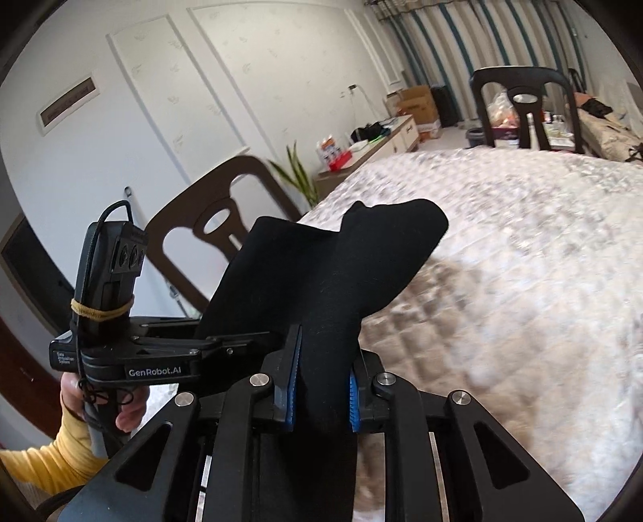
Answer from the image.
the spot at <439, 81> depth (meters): 2.523
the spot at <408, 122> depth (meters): 2.344
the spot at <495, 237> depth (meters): 0.205
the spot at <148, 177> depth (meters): 1.032
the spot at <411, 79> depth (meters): 2.748
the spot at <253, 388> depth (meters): 0.073
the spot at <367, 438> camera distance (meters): 0.138
